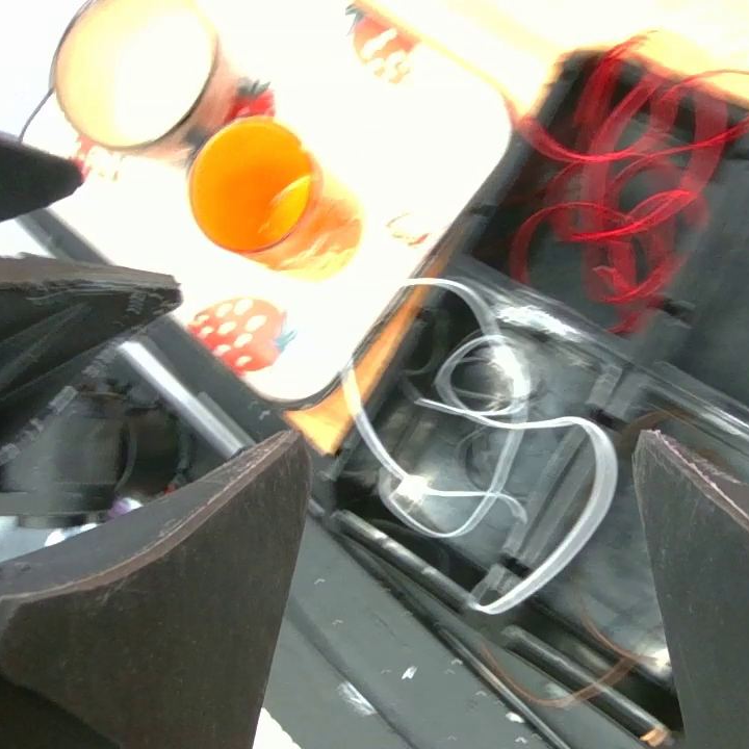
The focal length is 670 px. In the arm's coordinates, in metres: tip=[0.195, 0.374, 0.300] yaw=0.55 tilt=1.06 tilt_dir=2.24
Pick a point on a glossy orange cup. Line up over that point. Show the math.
Glossy orange cup: at (275, 209)
Where the gripper would land: (562, 469)
Gap right in the picture ≈ -0.206 m
Gap up in the picture ≈ 0.190 m
Picture right, in the arm's axes = (cos(yaw), sin(yaw)) = (cos(0.55), sin(0.55)) = (0.853, 0.523)
Picture up, in the arm's axes = (-sin(yaw), cos(yaw)) = (-0.523, 0.853)
Move = gap right · picture right + gap up · picture up = -0.206 · (0.853, 0.523) + 0.190 · (-0.523, 0.853) = (-0.275, 0.054) m
Goal = tip + move = (0.195, 0.374) + (-0.275, 0.054) = (-0.080, 0.428) m
Distance to move = √((-0.275)² + 0.054²) = 0.280 m
Lined up to begin with (within 0.02 m)? 0.280 ≥ 0.02, so no
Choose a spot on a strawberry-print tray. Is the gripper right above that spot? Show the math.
Strawberry-print tray: at (399, 121)
Where the gripper would land: (562, 469)
Gap right in the picture ≈ -0.114 m
Gap up in the picture ≈ 0.250 m
Picture right, in the arm's axes = (cos(yaw), sin(yaw)) = (cos(0.55), sin(0.55)) = (0.853, 0.523)
Picture up, in the arm's axes = (-sin(yaw), cos(yaw)) = (-0.523, 0.853)
Move = gap right · picture right + gap up · picture up = -0.114 · (0.853, 0.523) + 0.250 · (-0.523, 0.853) = (-0.228, 0.154) m
Goal = tip + move = (0.195, 0.374) + (-0.228, 0.154) = (-0.033, 0.528) m
Distance to move = √((-0.228)² + 0.154²) = 0.275 m
Lined up (within 0.02 m)? 0.275 ≥ 0.02, so no
